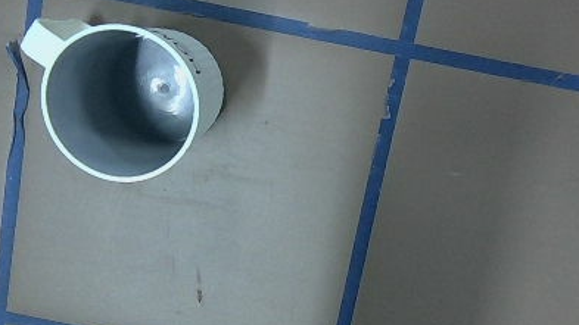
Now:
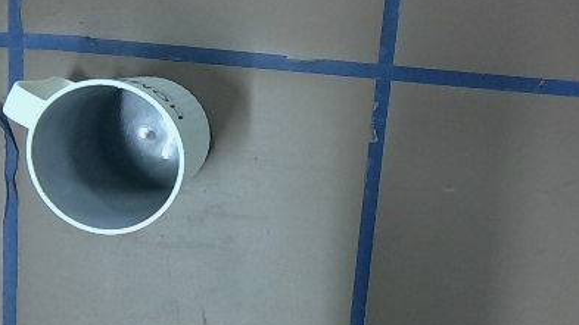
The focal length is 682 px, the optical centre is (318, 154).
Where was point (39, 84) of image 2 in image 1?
[59, 24]
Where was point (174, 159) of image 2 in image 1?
[186, 115]
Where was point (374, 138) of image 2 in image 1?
[387, 115]
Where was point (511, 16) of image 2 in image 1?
[538, 7]
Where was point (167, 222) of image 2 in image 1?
[171, 177]
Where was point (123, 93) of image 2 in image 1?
[142, 42]
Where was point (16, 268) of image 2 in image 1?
[17, 207]
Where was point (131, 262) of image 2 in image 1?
[132, 213]
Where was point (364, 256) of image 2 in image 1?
[364, 231]
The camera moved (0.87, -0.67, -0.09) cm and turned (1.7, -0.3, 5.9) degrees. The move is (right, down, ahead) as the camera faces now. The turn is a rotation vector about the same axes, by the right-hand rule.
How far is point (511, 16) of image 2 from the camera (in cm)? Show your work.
Same point in image 1: (538, 7)
Lens distortion: small
With the camera's turn undone = (538, 7) rotated by (-1.7, 0.3, -5.9) degrees = (525, 6)
Disparity in x = 525 - 511 = 14 px
Pixels from centre = 525 - 318 = 207 px
Depth = (focal length × move right - pixels from centre × move ahead) / disparity = (682 × 0.87 - 207 × (-0.09)) / 14 = (593.34 - (-18.63)) / 14 = 611.97 / 14 = 43.7 cm
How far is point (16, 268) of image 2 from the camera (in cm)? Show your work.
Same point in image 1: (17, 207)
Lens distortion: small
With the camera's turn undone = (17, 207) rotated by (-1.7, 0.3, -5.9) degrees = (28, 258)
Disparity in x = 28 - 16 = 12 px
Pixels from centre = 28 - 318 = -290 px
Depth = (focal length × move right - pixels from centre × move ahead) / disparity = (682 × 0.87 - (-290) × (-0.09)) / 12 = (593.34 - 26.1) / 12 = 567.24 / 12 = 47.3 cm
